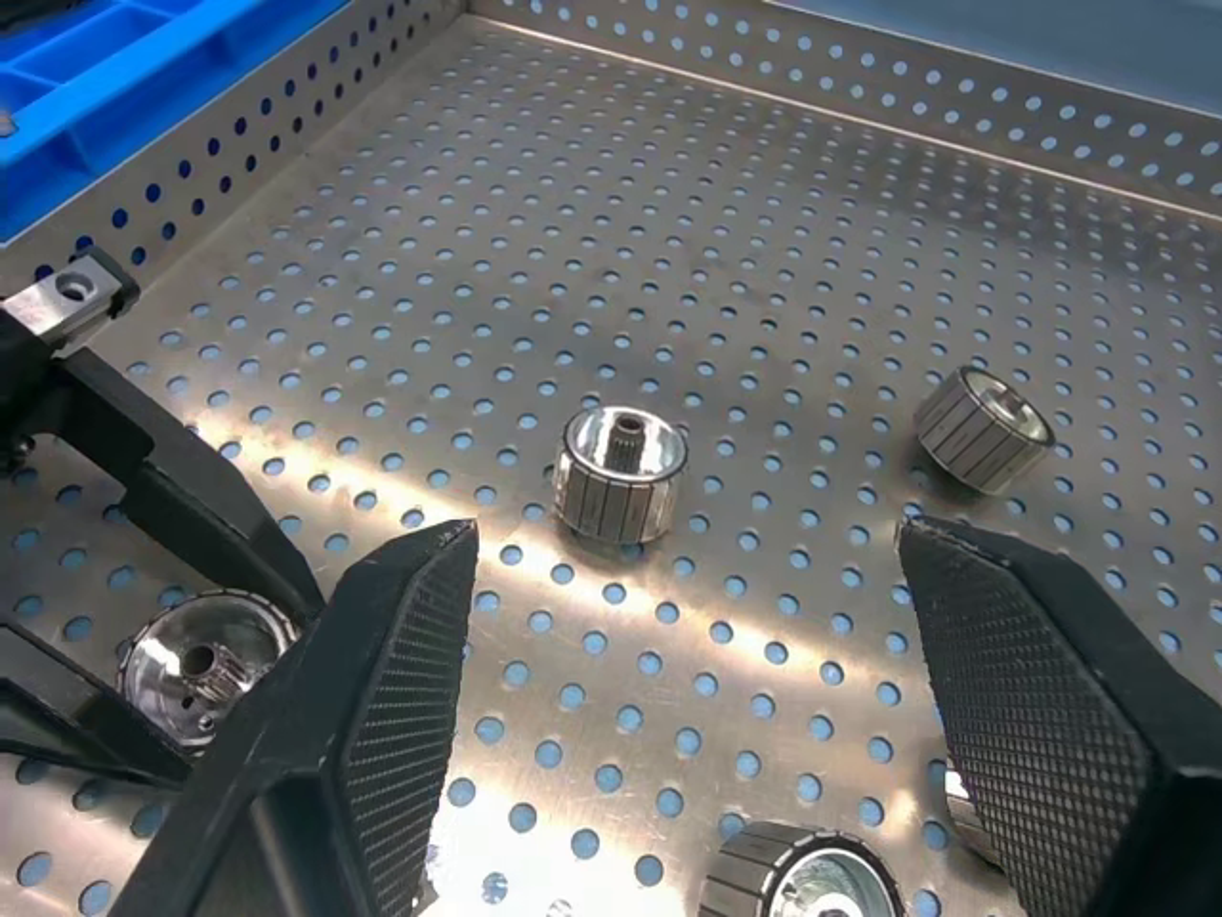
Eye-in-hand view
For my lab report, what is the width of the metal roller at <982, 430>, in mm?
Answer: 37 millimetres
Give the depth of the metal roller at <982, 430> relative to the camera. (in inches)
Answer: 9 inches
